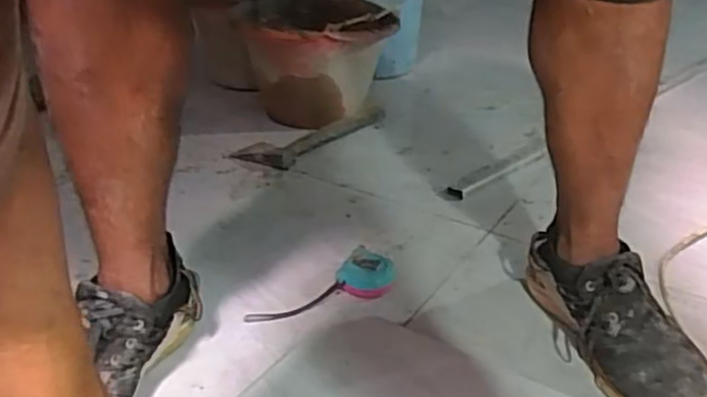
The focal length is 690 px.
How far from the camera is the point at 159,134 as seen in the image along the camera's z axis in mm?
591

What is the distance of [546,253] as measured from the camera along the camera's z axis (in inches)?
31.92

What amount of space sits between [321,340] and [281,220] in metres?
0.309

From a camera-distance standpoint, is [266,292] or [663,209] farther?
[663,209]

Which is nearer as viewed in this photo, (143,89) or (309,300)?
(143,89)

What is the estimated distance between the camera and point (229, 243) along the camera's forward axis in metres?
0.940

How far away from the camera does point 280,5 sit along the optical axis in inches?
55.73

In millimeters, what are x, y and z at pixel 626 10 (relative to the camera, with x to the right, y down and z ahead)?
(232, -160, 583)

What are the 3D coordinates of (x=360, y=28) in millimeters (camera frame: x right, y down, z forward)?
(12, -301, 1222)

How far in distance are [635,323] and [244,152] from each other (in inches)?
27.92

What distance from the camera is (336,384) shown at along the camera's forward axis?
26.51 inches

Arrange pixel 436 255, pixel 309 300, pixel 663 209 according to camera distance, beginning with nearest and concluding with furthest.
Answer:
pixel 309 300 < pixel 436 255 < pixel 663 209

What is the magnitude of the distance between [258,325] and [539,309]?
335mm

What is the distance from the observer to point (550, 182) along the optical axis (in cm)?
113.6

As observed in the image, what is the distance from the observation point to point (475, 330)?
79.1 centimetres

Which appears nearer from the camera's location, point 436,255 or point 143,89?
point 143,89

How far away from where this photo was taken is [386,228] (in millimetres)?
985

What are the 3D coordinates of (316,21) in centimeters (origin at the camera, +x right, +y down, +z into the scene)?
(-7.6, -36.2, 142.0)

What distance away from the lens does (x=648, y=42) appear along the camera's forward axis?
1.949 ft

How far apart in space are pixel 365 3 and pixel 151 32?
3.032ft

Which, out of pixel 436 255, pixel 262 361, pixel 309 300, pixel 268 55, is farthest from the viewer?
pixel 268 55

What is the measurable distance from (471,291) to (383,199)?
0.821 feet

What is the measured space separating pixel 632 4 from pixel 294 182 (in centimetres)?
65.3
